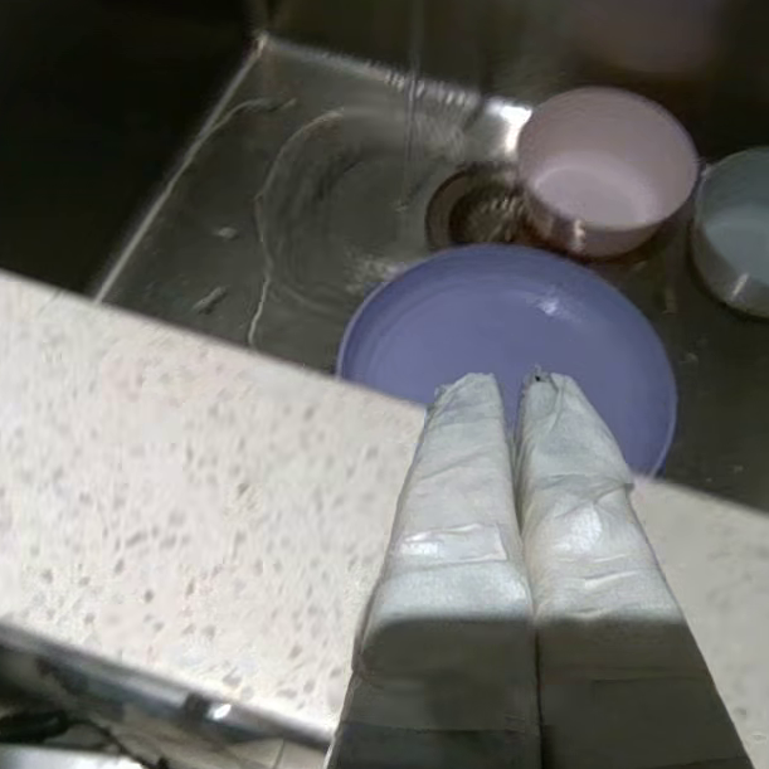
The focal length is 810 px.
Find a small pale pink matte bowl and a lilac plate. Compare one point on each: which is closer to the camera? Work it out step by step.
Small pale pink matte bowl: at (606, 152), depth ~ 58.0 cm
Lilac plate: at (500, 310), depth ~ 52.0 cm
Depths: 52.0 < 58.0
Answer: lilac plate
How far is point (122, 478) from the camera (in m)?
0.223
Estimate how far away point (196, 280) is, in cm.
53.8
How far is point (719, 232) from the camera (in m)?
0.566
